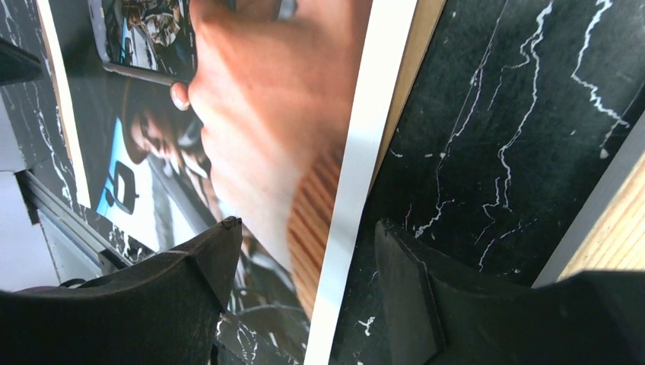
- Give me the depth of the point at (602, 226). Roughly is fine.
- The photo places the point at (602, 226) at a depth of 105mm.
- What distance separates the point at (287, 82) from the camera? Roughly is fine.
- The point at (287, 82) lies at roughly 149mm from the camera.
- closer one? the point at (329, 191) / the point at (452, 341)
- In this photo, of the point at (329, 191) and the point at (452, 341), the one closer to the camera is the point at (452, 341).
